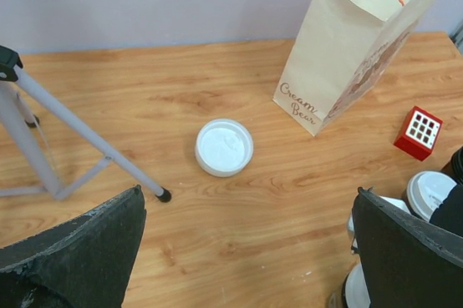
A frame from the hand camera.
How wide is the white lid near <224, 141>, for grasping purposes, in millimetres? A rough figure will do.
92mm
